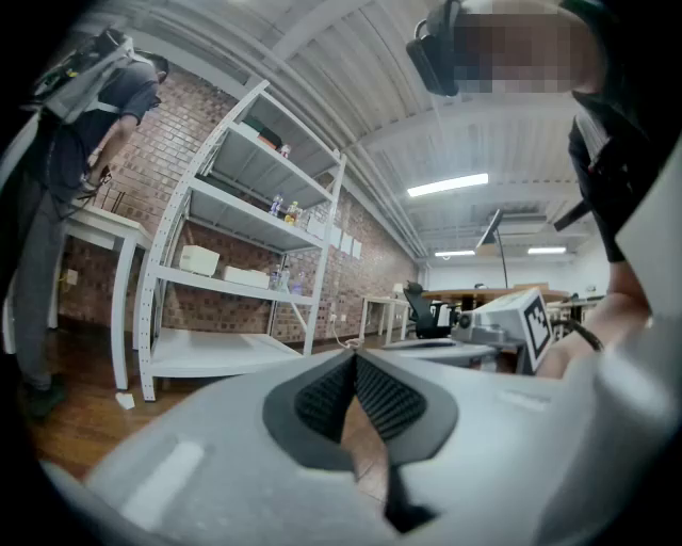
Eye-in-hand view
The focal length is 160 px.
Q1. What is the depth separation between the surface at (240, 282) and the surface at (318, 194), the farther of the two in m? Number only.
A1. 0.40

Q2. What is the depth value of the office chair at (423, 308) in m? Number only.
A2. 1.87

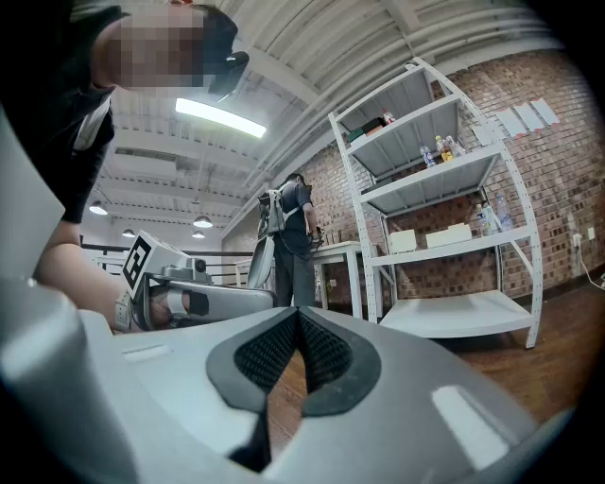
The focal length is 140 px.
Q3. What is the depth separation between the surface at (423, 312) and the surface at (186, 189), the farther of the two in m? Number only.
A3. 2.30

Q4. What is the depth value of the surface at (276, 229) in m? Number only.
A4. 1.05

